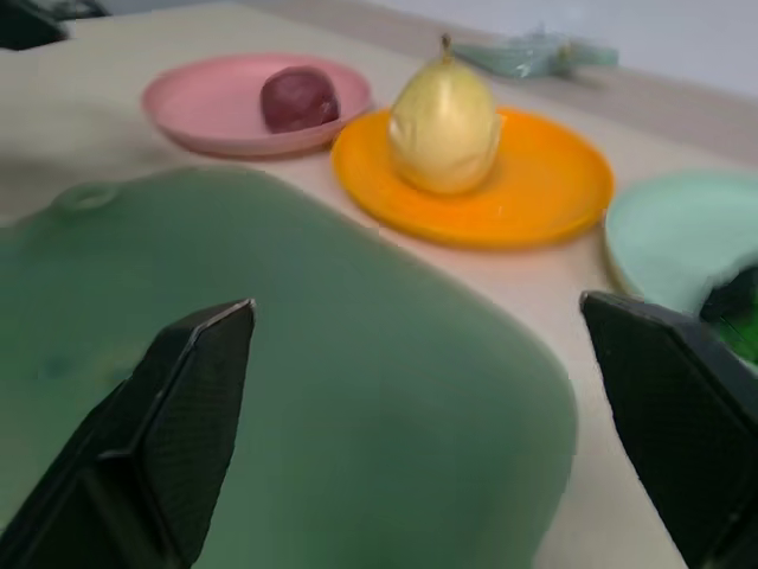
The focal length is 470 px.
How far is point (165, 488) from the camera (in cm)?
6.0
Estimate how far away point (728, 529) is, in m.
0.060
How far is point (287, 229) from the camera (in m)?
0.289
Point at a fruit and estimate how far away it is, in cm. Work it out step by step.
Location: (299, 97)
Opposite edges: (260, 107), (334, 89)
Apparent size = √((334 - 260)² + (107 - 89)²) = 76 px
Physical size ≈ 5.8 cm
Depth = focal length × physical size / apparent size = 470 × 5.8 / 76 = 35.9 cm
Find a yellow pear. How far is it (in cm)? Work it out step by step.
Location: (445, 121)
Opposite edges: (408, 180), (483, 82)
Apparent size = √((483 - 408)² + (180 - 82)²) = 123 px
Physical size ≈ 7.7 cm
Depth = focal length × physical size / apparent size = 470 × 7.7 / 123 = 29.4 cm
